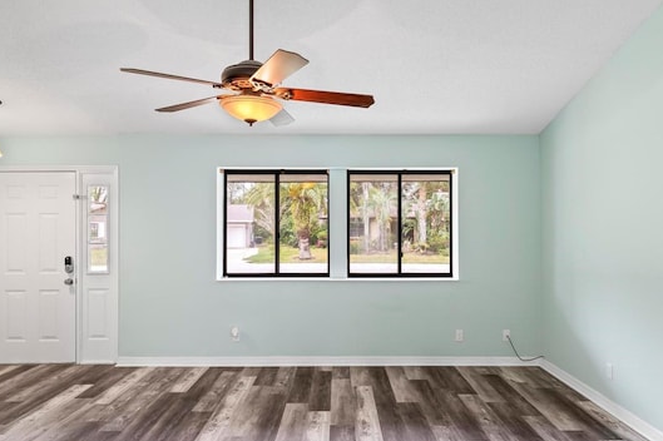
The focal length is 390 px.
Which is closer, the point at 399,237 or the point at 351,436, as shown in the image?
the point at 351,436

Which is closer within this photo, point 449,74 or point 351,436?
point 351,436

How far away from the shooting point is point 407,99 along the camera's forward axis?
3.55m

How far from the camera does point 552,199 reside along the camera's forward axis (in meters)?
3.92

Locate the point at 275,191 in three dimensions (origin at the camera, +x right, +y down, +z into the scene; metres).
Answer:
(-0.63, -0.33, 4.46)

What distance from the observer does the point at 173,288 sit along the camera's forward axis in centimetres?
430

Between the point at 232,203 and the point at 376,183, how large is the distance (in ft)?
5.44

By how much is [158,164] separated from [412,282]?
3.06 metres

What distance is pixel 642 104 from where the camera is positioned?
2.68m

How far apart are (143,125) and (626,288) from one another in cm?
463

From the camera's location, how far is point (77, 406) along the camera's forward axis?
3258 mm

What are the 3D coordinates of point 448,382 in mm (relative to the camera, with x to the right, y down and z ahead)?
(1113, 1544, 3637)

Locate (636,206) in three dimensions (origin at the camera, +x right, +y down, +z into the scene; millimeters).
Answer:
(2225, -104, 2743)

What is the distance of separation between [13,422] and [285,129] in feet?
10.9

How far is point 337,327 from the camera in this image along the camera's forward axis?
4.22 m

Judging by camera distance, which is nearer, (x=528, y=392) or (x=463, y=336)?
(x=528, y=392)

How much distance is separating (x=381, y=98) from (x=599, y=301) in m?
2.55

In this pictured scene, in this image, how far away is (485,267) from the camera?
13.6 feet

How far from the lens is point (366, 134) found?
4261 mm

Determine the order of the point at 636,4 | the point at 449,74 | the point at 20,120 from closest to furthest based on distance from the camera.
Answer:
1. the point at 636,4
2. the point at 449,74
3. the point at 20,120

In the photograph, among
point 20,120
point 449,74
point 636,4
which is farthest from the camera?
point 20,120

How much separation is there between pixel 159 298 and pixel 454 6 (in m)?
3.90

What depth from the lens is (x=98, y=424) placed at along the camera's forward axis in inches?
116
